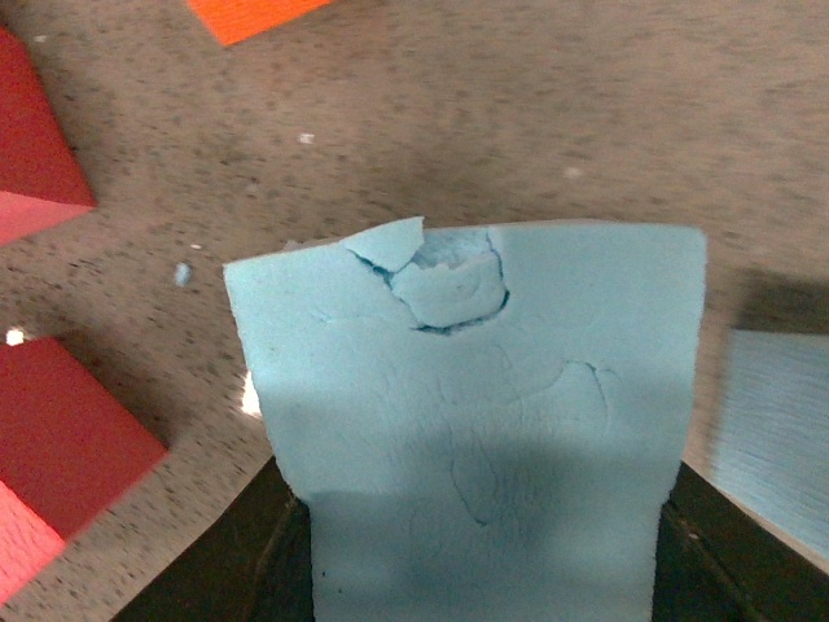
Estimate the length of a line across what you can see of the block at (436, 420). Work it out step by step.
Actual size: about 5.7 cm
Edge pixels: (264, 420), (688, 420)
Size in pixels = 688 - 264 = 424 px
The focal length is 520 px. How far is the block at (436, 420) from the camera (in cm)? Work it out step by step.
Depth = focal length * actual size / size in pixels = 520 * 5.7 / 424 = 7.0 cm
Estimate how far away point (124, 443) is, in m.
0.155
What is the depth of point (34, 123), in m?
0.147
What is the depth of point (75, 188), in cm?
15.4
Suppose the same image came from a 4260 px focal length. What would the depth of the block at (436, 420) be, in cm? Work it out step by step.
Depth = focal length * actual size / size in pixels = 4260 * 5.7 / 424 = 57.3 cm
